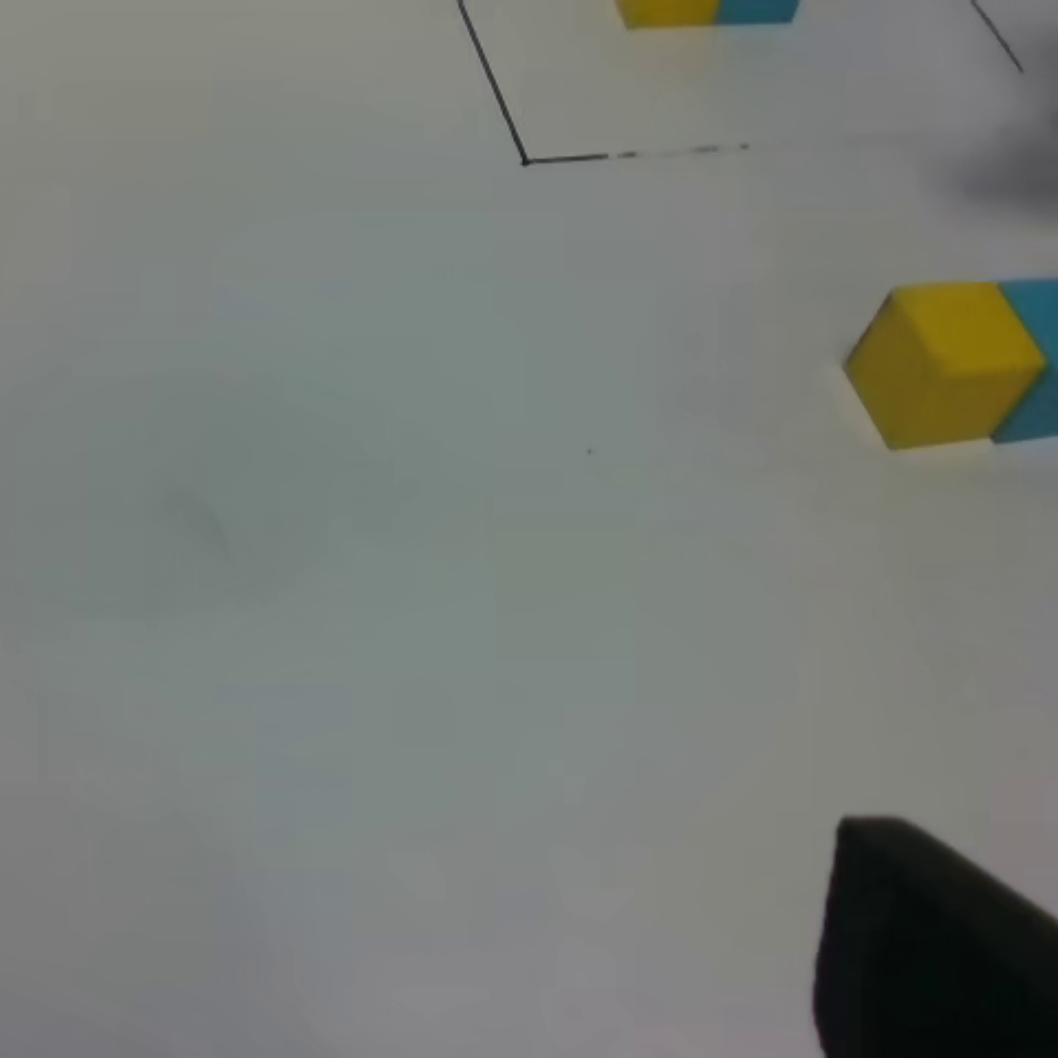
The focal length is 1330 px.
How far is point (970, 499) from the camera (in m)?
0.453
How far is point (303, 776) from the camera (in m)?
0.374
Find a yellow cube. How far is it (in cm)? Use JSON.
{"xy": [944, 364], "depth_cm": 43.4}
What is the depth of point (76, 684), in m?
0.383
